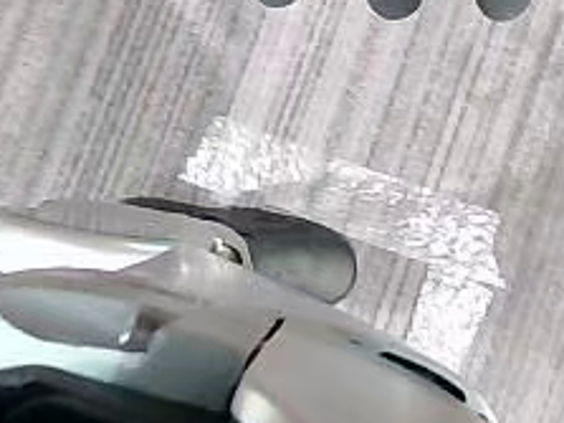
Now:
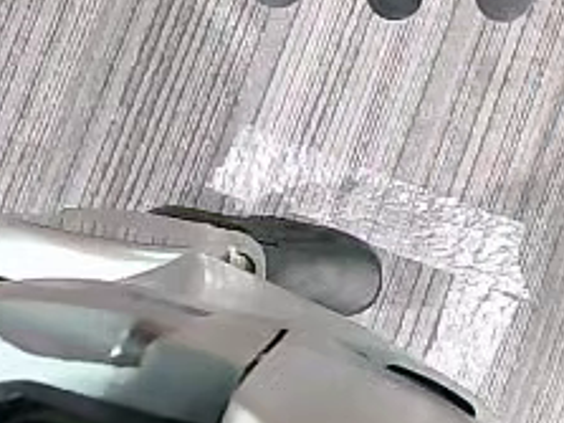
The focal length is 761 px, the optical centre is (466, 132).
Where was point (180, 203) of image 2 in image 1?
[152, 195]
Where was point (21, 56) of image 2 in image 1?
out of view
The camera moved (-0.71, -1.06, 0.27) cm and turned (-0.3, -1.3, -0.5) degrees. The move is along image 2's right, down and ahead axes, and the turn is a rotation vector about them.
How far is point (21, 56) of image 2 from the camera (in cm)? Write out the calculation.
Match in image 1: out of view, so can't triangulate
Depth ≈ 55.0 cm
